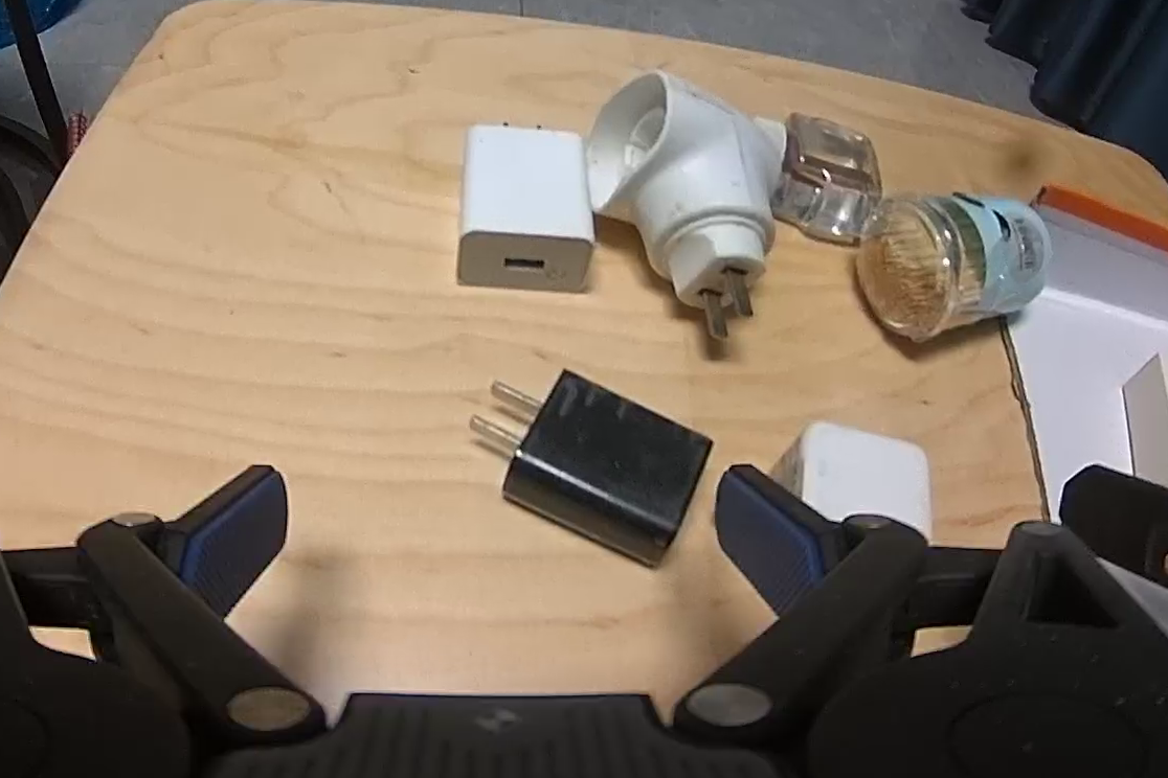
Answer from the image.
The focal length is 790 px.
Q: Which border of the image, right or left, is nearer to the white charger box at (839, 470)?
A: Right.
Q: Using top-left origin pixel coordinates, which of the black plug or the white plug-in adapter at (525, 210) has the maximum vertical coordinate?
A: The black plug.
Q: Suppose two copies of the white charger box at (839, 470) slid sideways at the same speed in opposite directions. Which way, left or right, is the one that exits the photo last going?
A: Left.
